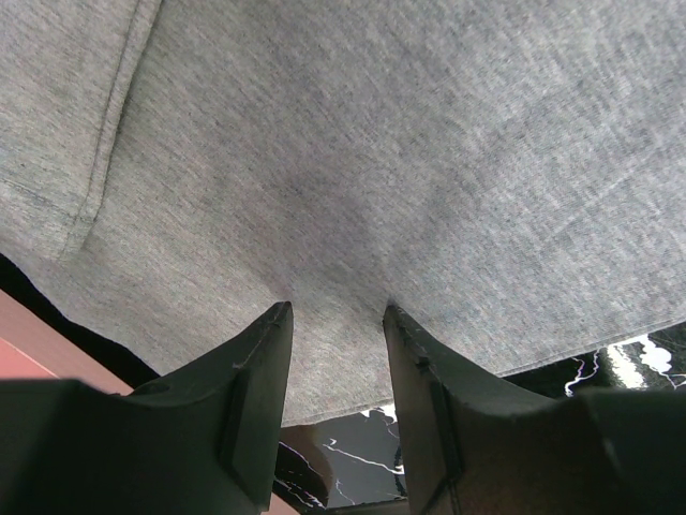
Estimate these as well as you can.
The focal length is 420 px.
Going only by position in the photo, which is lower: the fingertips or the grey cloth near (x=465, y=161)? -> The fingertips
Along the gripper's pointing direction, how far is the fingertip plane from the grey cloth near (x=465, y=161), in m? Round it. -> Around 0.01 metres
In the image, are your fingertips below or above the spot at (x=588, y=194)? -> Below
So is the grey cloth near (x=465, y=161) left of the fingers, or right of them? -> Right
